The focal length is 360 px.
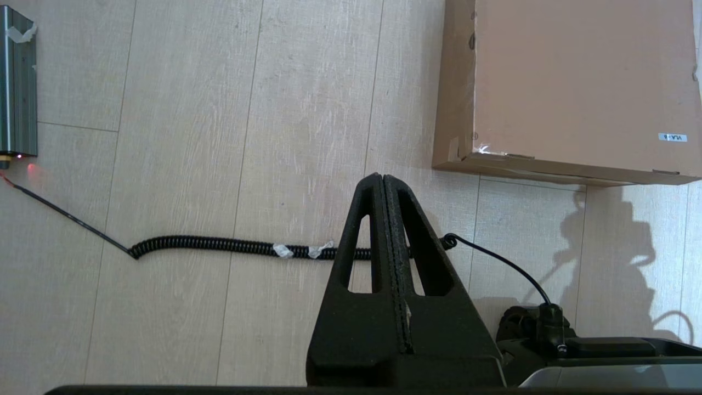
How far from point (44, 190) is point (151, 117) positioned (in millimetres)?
202

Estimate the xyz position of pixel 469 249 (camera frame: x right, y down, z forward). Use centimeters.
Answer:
(20.2, 8.1, 61.0)

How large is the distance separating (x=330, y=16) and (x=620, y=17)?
409 mm

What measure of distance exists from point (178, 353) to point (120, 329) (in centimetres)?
9.8

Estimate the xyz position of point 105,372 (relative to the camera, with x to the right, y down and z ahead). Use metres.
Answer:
(-0.383, 0.265, 0.551)

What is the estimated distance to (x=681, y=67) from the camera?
0.454 meters

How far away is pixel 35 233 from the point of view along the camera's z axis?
55.9 centimetres

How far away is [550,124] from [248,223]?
46.1cm

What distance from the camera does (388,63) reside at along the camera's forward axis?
0.593 meters

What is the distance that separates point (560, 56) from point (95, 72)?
69.7 cm

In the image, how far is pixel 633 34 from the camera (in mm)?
448

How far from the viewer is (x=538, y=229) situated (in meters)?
0.613

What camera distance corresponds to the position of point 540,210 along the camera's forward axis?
61.3cm

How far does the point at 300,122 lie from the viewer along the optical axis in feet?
1.936

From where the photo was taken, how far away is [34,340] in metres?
0.549

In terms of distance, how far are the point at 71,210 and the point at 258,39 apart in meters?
0.407

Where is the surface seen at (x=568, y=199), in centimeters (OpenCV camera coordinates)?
(37.8, -0.5, 61.7)

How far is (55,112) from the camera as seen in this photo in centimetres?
56.7
